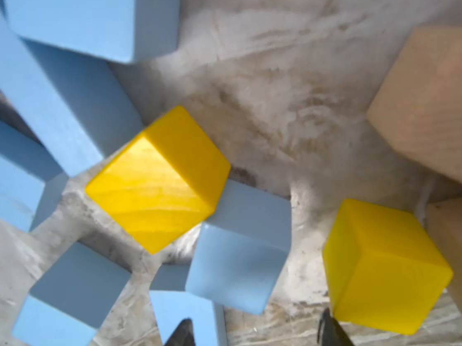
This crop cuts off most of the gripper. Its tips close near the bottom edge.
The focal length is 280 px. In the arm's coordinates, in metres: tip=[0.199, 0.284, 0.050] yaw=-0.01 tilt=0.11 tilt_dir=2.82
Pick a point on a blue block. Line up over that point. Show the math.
Blue block: pixel (177, 305)
Spot straight below the gripper: (263, 314)
Error right in the image ≈ -0.039 m
Error up in the image ≈ -0.015 m, after correcting for the viewing angle (in raw pixels, the point is above the landing spot)
Image right, in the arm's axes = (cos(yaw), sin(yaw)) = (cos(-0.01), sin(-0.01)) = (1.000, -0.010)
Image up, in the arm's axes = (-sin(yaw), cos(yaw)) = (0.010, 1.000)
Move = error right · image right + error up · image up = -0.039 · (1.000, -0.010) + (-0.015) · (0.010, 1.000) = (-0.039, -0.015) m
Target = tip + move = (0.199, 0.284) + (-0.039, -0.015) = (0.160, 0.269) m
Length of the move = √((-0.039)² + (-0.015)²) = 0.042 m
Lined up to begin with (within 0.02 m)? 0.042 ≥ 0.02, so no
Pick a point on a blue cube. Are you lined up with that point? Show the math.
Blue cube: pixel (72, 296)
Spot straight below the gripper: (263, 314)
Error right in the image ≈ -0.079 m
Error up in the image ≈ -0.005 m, after correcting for the viewing angle (in raw pixels, the point is above the landing spot)
Image right, in the arm's axes = (cos(yaw), sin(yaw)) = (cos(-0.01), sin(-0.01)) = (1.000, -0.010)
Image up, in the arm's axes = (-sin(yaw), cos(yaw)) = (0.010, 1.000)
Move = error right · image right + error up · image up = -0.079 · (1.000, -0.010) + (-0.005) · (0.010, 1.000) = (-0.079, -0.004) m
Target = tip + move = (0.199, 0.284) + (-0.079, -0.004) = (0.120, 0.280) m
Length of the move = √((-0.079)² + (-0.004)²) = 0.079 m
Lined up (within 0.02 m)? 0.079 ≥ 0.02, so no
